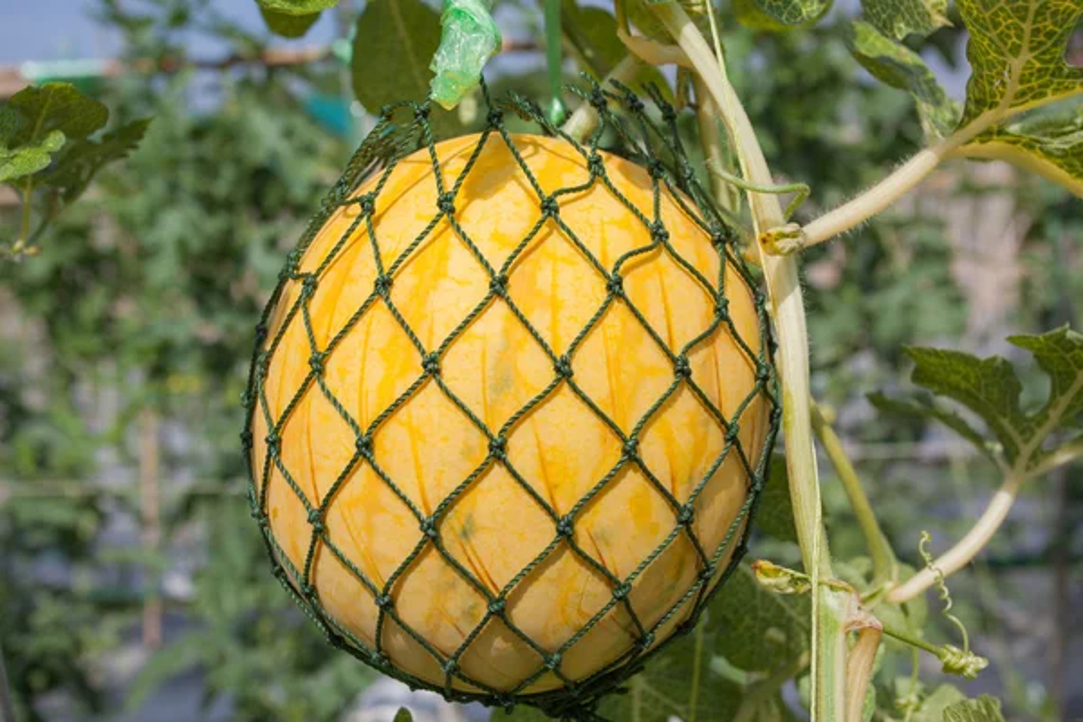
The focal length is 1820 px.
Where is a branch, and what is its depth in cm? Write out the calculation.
Position in the image: (858, 502)
Edge pixels: (813, 403), (892, 582)
Apparent size = √((892 - 813)² + (582 - 403)²) = 196 px
Real size ≈ 7.7 cm
Depth = focal length · real size / apparent size = 1820 · 7.7 / 196 = 71.5 cm
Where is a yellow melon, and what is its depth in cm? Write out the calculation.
Position in the image: (495, 423)
Edge pixels: (468, 688), (544, 141)
Apparent size = √((544 - 468)² + (688 - 141)²) = 552 px
Real size ≈ 18.4 cm
Depth = focal length · real size / apparent size = 1820 · 18.4 / 552 = 60.7 cm
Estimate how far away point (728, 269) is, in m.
0.64
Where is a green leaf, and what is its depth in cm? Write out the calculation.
Position in the image: (928, 412)
Edge pixels: (869, 394), (984, 437)
Apparent size = √((984 - 869)² + (437 - 394)²) = 123 px
Real size ≈ 5.4 cm
Depth = focal length · real size / apparent size = 1820 · 5.4 / 123 = 79.9 cm
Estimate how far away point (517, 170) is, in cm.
62.9
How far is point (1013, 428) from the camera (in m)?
0.76
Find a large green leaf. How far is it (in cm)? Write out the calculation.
Position in the image: (905, 76)
Edge pixels: (852, 24), (953, 125)
Apparent size = √((953 - 852)² + (125 - 24)²) = 143 px
Real size ≈ 5.6 cm
Depth = focal length · real size / apparent size = 1820 · 5.6 / 143 = 71.3 cm
